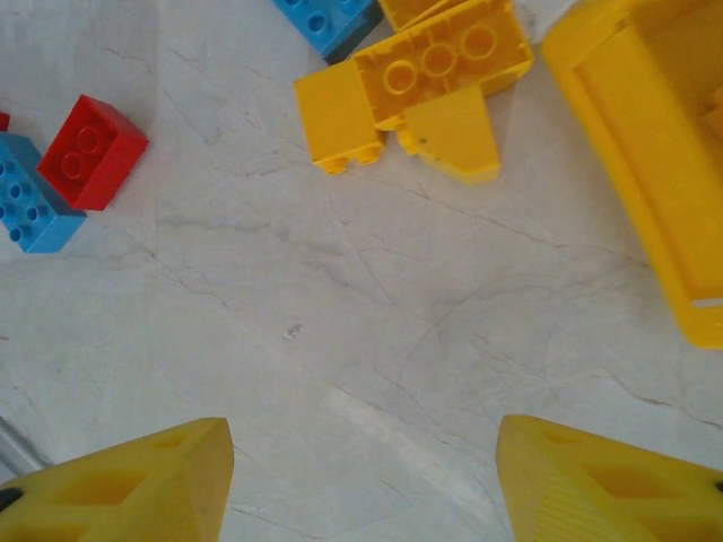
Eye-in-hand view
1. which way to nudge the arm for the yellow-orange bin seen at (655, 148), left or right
right
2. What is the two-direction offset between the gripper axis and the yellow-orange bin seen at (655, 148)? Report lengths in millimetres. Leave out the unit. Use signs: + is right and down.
94, -46
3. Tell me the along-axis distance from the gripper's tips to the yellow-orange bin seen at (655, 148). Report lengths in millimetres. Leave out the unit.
76
